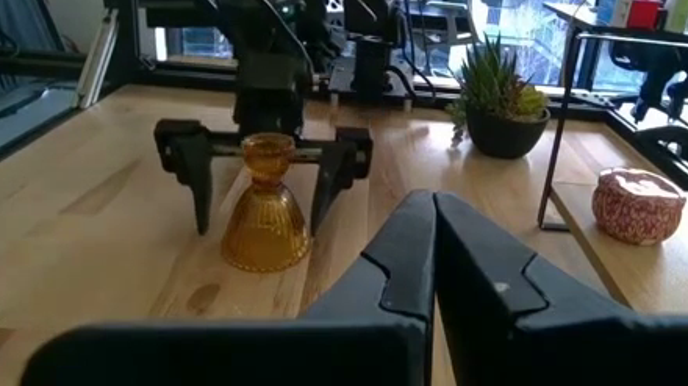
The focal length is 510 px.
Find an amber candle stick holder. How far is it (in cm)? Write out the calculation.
Position in the image: (265, 241)
Edges: (266, 133), (266, 271)
Span in the image = 271 - 133 = 138 px
Actual span ~ 10.4 cm
Distance = focal length * actual span / span in the image = 510 * 10.4 / 138 = 38.4 cm
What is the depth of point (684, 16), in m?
2.30
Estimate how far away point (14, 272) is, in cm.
34.9
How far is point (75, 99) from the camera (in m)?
0.66
